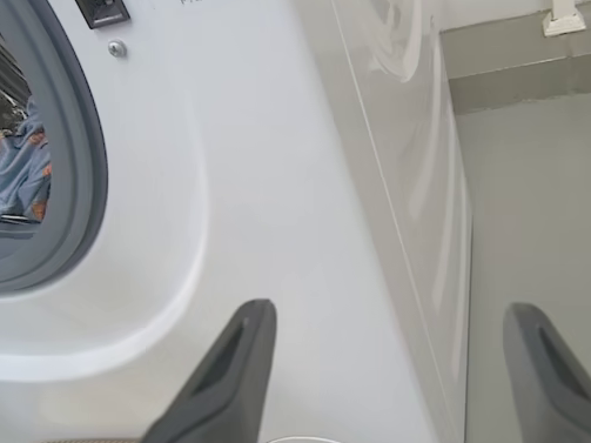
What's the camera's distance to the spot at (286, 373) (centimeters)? 38.4 cm.
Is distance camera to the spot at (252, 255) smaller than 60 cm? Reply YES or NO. YES.
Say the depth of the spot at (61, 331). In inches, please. 17.7 in.
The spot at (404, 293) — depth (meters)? 0.347 m.
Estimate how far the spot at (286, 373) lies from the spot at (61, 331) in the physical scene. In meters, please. 0.180 m.
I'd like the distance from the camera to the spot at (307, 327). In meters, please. 0.351 m.
